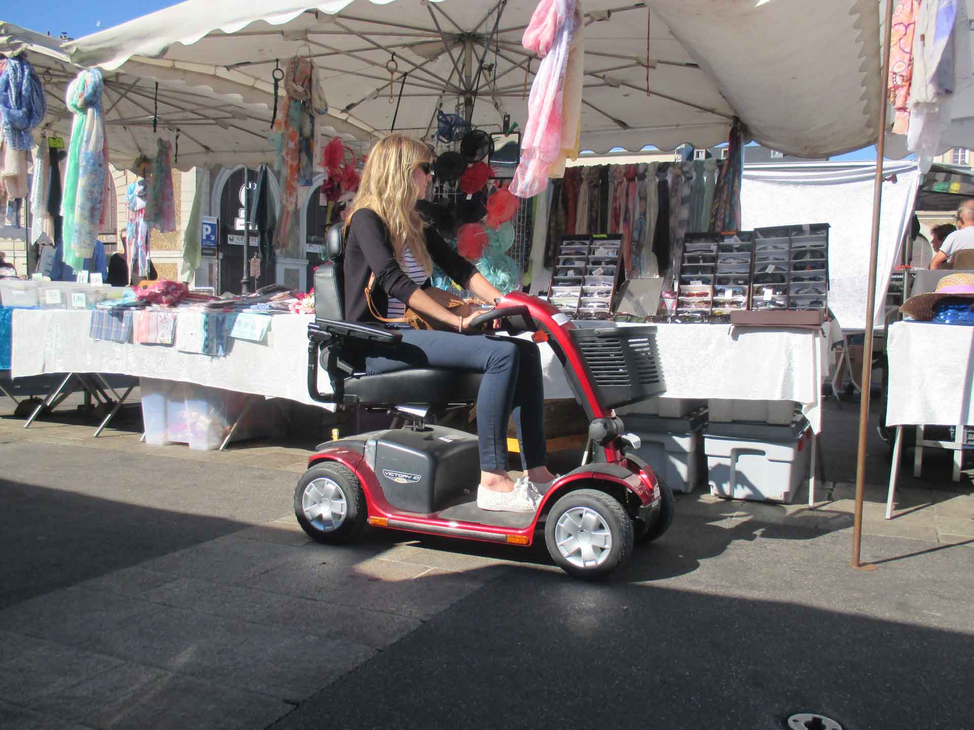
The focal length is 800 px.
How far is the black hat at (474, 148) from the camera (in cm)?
646.1
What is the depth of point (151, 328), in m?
5.859
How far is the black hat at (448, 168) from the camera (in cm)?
626.6
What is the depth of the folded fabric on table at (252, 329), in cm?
542.2
